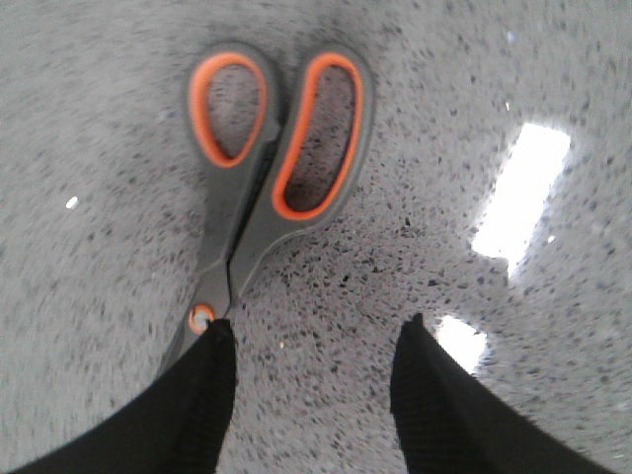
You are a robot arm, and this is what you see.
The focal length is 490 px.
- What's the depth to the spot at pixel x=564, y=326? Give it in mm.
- Estimated at 187 mm.
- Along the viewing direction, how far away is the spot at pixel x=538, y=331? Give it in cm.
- It's roughly 18.8 cm from the lens.
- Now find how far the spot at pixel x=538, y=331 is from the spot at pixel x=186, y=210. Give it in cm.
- Estimated: 14.9 cm.
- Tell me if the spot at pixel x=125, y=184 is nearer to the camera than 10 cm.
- No
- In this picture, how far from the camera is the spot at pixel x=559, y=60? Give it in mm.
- Looks like 179 mm.
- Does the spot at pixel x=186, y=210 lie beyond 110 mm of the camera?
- Yes
